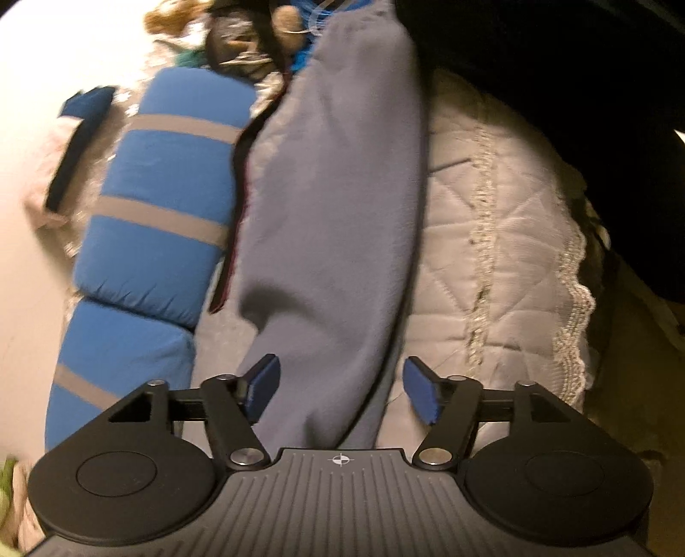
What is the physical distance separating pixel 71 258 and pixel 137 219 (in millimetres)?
251

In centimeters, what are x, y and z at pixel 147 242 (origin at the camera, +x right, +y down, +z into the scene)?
(-37.8, -8.6, 53.8)

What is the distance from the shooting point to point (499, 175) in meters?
0.180

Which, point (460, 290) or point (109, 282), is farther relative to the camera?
point (109, 282)

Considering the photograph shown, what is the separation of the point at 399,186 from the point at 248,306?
17.4 centimetres

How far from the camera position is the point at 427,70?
233 mm

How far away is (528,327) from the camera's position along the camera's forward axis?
15.5 cm

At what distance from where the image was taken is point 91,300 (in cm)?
53.3

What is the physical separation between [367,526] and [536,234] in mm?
183

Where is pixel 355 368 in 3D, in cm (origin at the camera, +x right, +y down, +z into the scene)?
(0.8, 4.7, 18.1)

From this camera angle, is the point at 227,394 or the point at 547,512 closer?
the point at 547,512

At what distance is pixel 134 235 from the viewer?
1.740 ft

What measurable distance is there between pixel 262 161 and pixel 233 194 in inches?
4.57

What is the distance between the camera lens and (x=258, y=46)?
1.846ft

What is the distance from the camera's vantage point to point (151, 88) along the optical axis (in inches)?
22.02

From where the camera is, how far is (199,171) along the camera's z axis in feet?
1.887

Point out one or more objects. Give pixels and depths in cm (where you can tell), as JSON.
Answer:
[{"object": "quilted bedspread", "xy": [505, 240], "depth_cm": 16.8}, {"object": "long grey-blue garment", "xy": [334, 193]}]

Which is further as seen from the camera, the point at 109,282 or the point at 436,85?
the point at 109,282
